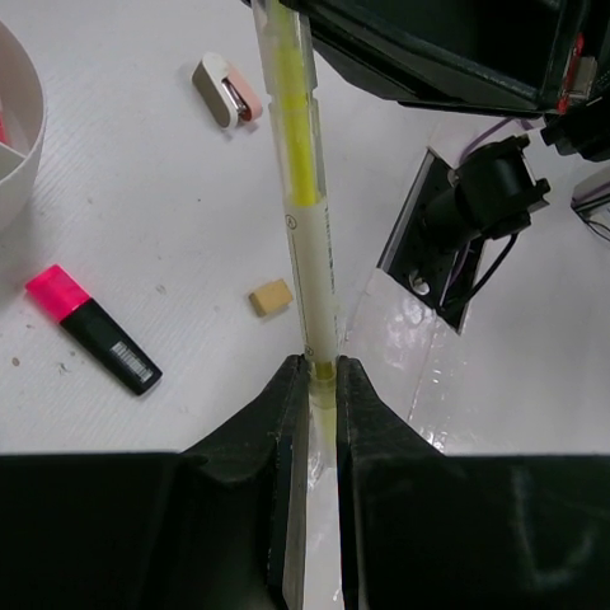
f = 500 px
[INFO] estimated depth of the small tan eraser: 16.8 inches.
[INFO] width (the pink cap at column 54, row 289): 1.2 inches.
[INFO] camera-to-pink cap at column 54, row 289 distance: 12.9 inches.
